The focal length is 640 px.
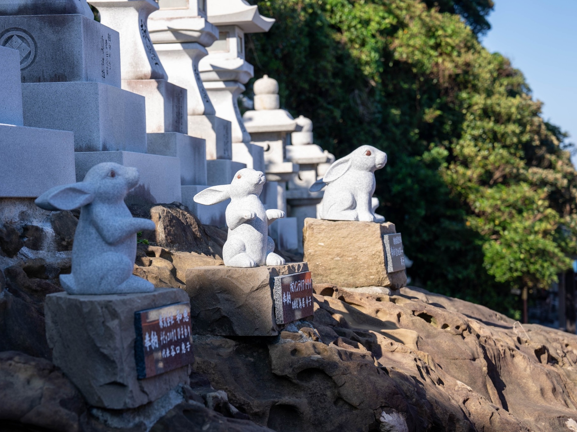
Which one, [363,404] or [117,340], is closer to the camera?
[117,340]

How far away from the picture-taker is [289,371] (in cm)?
387

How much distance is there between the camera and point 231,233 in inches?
165

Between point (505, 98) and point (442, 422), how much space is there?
391 inches

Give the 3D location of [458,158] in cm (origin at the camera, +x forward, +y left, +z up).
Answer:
(1297, -346, 117)

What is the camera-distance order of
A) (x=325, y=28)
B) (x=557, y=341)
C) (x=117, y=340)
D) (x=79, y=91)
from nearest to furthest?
(x=117, y=340) < (x=79, y=91) < (x=557, y=341) < (x=325, y=28)

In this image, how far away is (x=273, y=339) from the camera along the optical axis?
406cm

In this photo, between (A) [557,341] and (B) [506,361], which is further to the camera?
(A) [557,341]

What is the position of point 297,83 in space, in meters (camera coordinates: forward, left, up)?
(11.65, -0.17, 2.43)

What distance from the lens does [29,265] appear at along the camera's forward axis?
148 inches

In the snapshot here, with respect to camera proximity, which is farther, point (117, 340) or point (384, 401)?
point (384, 401)

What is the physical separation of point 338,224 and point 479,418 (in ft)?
7.17

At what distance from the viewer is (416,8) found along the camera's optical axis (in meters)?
13.0

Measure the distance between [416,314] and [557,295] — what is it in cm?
1056

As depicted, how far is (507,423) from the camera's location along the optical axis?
4.41m

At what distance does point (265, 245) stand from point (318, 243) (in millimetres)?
1824

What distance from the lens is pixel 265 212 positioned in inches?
169

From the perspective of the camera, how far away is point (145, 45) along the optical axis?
5.98 meters

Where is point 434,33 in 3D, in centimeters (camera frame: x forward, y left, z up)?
(1321, -303, 378)

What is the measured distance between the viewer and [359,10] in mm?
12384

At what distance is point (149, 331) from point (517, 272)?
9.74m

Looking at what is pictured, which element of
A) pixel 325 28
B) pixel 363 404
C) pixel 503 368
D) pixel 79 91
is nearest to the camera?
pixel 363 404

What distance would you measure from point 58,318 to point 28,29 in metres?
2.88
